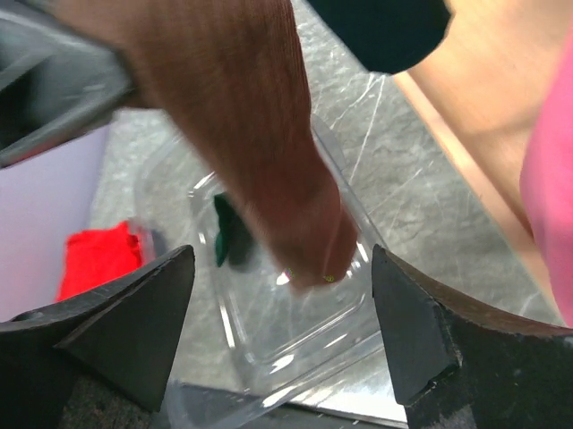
real distance the surface at [448, 223] to the surface at [186, 296]: 31.4 centimetres
the surface at [197, 293] camera depth: 55.5 centimetres
sensor-to-surface at [47, 374] distance: 6.2 centimetres
